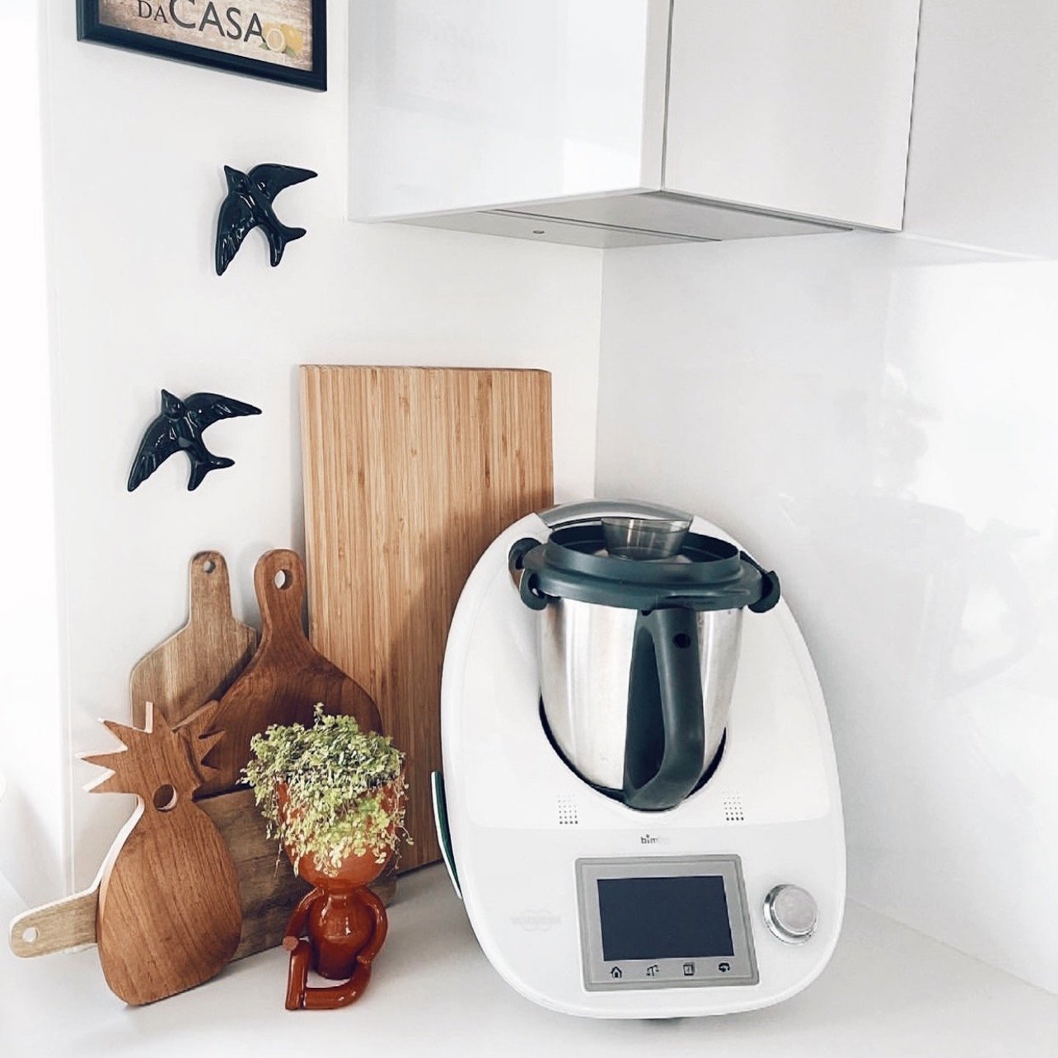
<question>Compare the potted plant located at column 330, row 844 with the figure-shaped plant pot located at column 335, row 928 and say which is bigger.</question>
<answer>the potted plant</answer>
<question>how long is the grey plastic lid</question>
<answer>0.21 m</answer>
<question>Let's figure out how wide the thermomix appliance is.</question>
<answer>0.32 m</answer>
